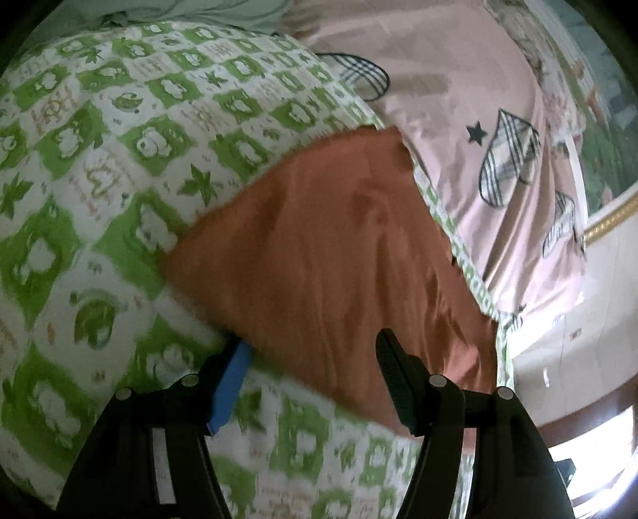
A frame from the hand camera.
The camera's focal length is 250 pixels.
distance from camera to pixel (311, 197) in meters? Round it.
0.17

How much distance separates the camera from pixel (147, 341) in meters? Round it.
0.08

depth from camera for pixel (333, 112)
Report lengths in meters. Round it.
0.26

Camera distance of pixel (475, 221) in meters? Round it.
0.44

Tell me how far into the scene pixel (400, 167) sits, measured from the camera. Report lengths in meters. Round it.
0.26

